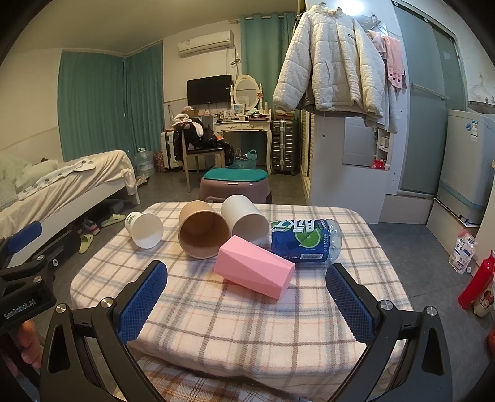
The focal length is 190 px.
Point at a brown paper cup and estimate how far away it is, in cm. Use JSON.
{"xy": [203, 233], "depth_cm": 37.0}
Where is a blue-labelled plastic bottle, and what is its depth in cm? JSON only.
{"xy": [305, 239], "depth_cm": 26.9}
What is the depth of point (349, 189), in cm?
120.9
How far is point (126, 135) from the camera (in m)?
3.08
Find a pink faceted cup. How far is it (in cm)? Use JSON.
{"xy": [254, 270], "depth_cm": 22.7}
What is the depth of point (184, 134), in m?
1.73
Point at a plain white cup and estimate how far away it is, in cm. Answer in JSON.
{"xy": [245, 222], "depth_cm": 32.0}
